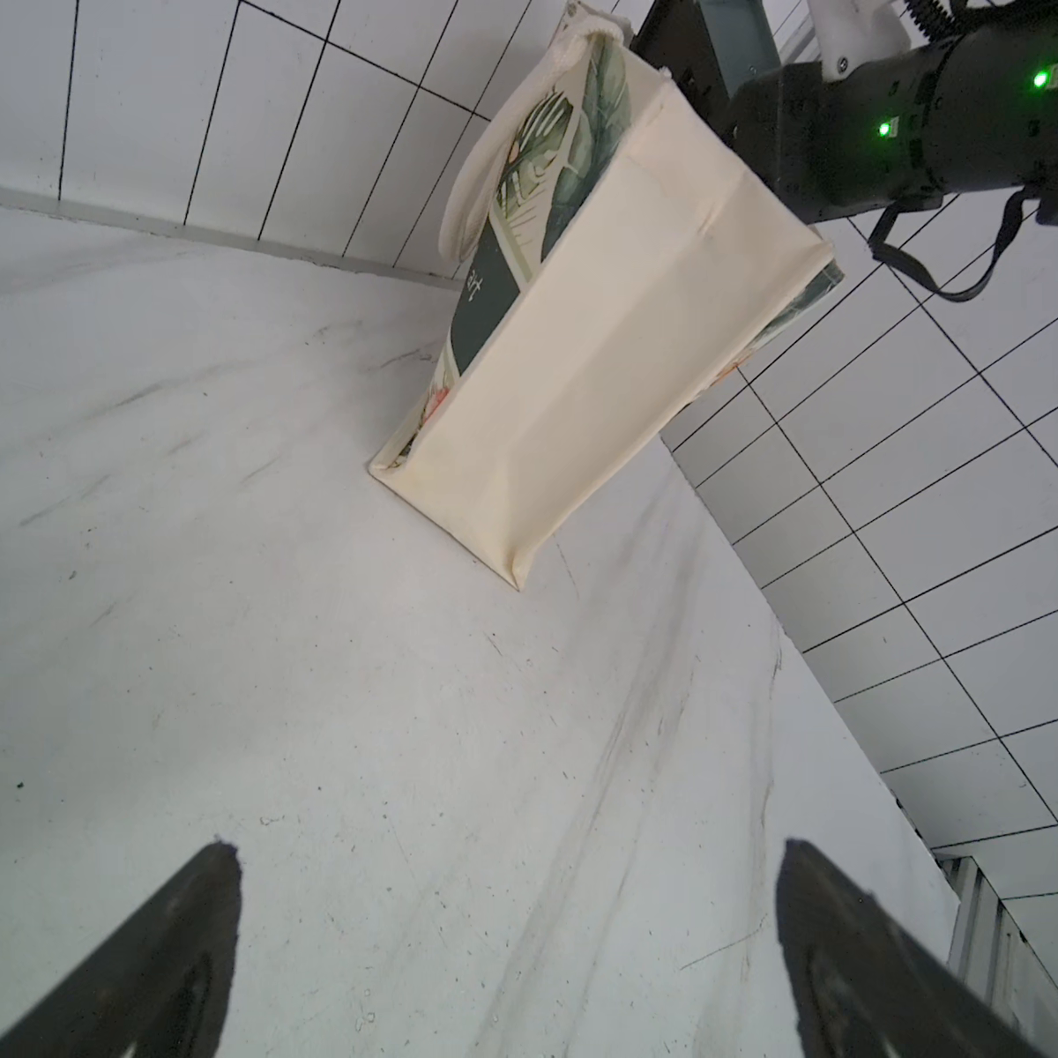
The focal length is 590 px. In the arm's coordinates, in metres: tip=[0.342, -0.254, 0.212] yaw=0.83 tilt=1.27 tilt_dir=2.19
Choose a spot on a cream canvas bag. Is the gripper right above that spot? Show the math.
Cream canvas bag: pixel (607, 346)
Spot straight below the gripper: (188, 1001)
Error right in the picture ≈ 0.098 m
Error up in the picture ≈ 0.270 m
Picture right, in the arm's axes = (cos(yaw), sin(yaw)) = (cos(0.83), sin(0.83)) = (0.675, 0.738)
Picture up, in the arm's axes = (-sin(yaw), cos(yaw)) = (-0.738, 0.675)
Move = error right × picture right + error up × picture up = 0.098 × (0.675, 0.738) + 0.270 × (-0.738, 0.675) = (-0.133, 0.255) m
Target = tip + move = (0.342, -0.254) + (-0.133, 0.255) = (0.209, 0.001) m
Distance to move = √((-0.133)² + 0.255²) = 0.288 m
Lined up (within 0.02 m)? 0.288 ≥ 0.02, so no
